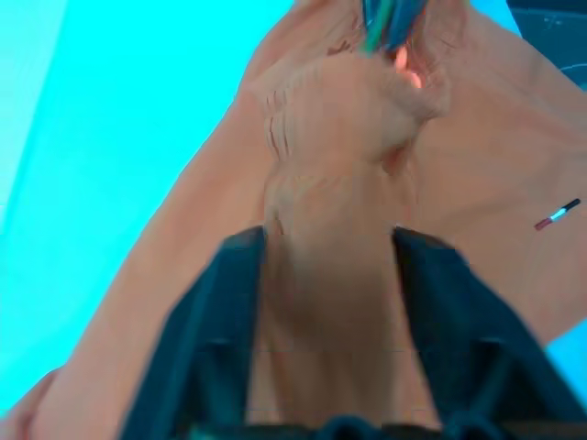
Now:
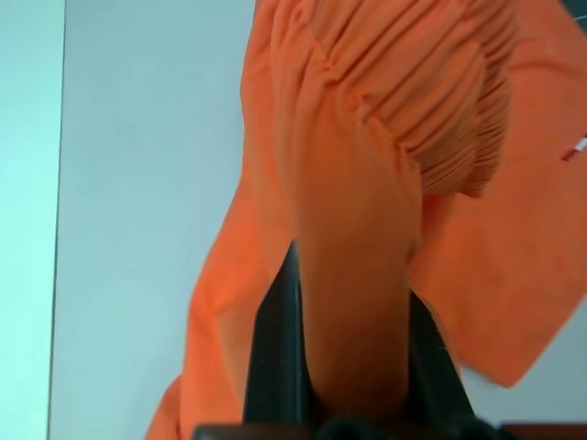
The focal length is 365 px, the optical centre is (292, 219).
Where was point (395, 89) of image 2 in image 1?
moved
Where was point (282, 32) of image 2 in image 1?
moved
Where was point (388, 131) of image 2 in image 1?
moved
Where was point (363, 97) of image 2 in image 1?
moved
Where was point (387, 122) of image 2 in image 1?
moved
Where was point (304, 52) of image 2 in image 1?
moved
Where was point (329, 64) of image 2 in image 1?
moved
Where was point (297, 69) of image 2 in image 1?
moved
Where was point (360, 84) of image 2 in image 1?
moved
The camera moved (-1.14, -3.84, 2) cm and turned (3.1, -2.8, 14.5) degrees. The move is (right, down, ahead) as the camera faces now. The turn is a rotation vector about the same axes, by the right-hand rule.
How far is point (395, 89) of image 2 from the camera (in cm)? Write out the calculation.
Same point in image 1: it moved, so can't triangulate
Depth ≈ 5.9 cm
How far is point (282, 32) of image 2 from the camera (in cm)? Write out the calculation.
Same point in image 1: it moved, so can't triangulate
Depth ≈ 6.8 cm
